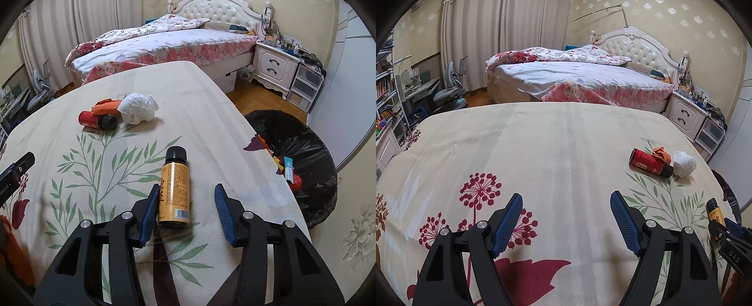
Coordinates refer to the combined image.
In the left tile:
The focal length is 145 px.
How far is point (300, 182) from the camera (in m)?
0.242
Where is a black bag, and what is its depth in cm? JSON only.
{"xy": [305, 141], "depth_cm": 27.9}
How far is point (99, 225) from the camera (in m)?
0.063
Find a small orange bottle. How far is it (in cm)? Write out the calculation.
Pixel: (174, 186)
Edge pixels: (160, 186), (190, 187)
Span in pixels = sqrt((190 - 160)**2 + (187 - 186)**2) = 30 px
Real span ~ 2.4 cm
Distance = focal length * real span / span in pixels = 145 * 2.4 / 30 = 11.6 cm
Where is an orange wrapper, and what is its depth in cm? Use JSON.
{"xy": [107, 106], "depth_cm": 16.8}
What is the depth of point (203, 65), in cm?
83.8
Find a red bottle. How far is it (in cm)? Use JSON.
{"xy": [97, 119], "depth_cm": 16.4}
